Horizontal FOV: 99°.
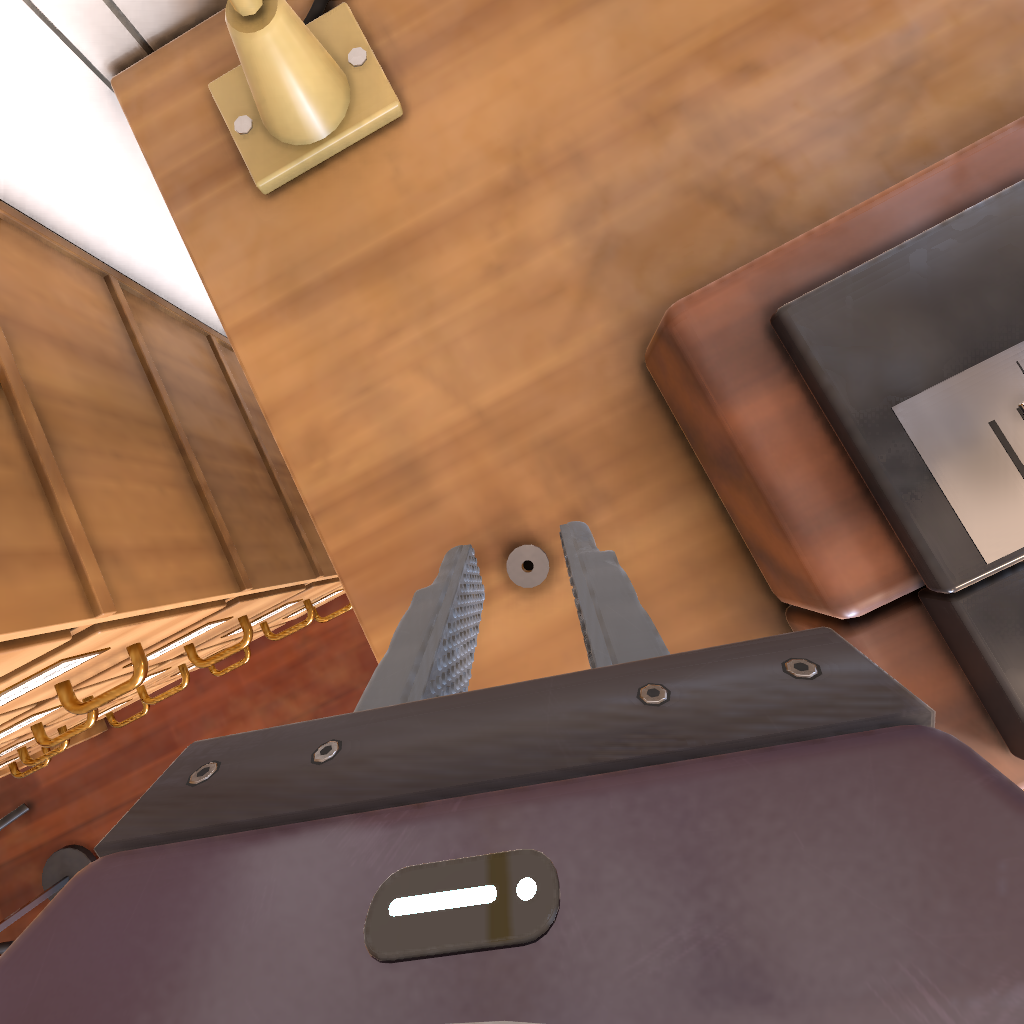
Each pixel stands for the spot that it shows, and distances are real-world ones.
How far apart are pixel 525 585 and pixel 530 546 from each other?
19 millimetres

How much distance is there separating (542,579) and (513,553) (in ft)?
0.061

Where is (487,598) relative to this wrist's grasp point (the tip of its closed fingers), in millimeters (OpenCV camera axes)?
(-16, 24, 38)

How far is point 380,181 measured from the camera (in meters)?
0.240

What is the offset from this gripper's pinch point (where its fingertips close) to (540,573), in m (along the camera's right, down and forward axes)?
(0.010, 0.009, 0.025)

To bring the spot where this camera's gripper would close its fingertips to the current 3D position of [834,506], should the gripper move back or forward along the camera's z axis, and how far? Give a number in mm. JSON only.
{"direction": "back", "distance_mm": 24}

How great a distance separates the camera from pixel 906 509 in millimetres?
149

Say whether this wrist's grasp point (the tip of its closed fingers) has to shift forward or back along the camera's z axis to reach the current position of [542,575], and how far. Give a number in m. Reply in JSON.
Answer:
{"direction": "forward", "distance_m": 0.025}

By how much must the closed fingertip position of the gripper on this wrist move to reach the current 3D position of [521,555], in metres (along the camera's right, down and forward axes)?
(0.001, 0.001, 0.026)

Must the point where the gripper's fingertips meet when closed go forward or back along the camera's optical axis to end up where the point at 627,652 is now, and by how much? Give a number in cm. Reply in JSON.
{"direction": "back", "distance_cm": 9.4}

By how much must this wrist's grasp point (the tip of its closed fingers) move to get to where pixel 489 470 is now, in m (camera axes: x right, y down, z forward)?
(-0.015, -0.042, 0.042)

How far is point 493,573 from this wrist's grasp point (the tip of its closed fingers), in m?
0.042

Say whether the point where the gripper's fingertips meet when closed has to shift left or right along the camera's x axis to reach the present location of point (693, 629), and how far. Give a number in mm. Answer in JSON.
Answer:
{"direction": "right", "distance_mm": 84}

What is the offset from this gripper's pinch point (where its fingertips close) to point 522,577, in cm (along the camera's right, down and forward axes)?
(0.1, 1.1, 2.6)

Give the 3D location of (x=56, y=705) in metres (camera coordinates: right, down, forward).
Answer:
(-0.398, 0.169, 0.384)

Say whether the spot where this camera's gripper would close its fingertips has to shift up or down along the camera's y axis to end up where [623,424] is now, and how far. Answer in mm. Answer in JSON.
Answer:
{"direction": "up", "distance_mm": 64}

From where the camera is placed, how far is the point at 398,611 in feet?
0.743

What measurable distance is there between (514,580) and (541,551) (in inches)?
0.75

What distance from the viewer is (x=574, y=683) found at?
0.228 ft

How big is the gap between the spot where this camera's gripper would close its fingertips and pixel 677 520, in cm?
8.5
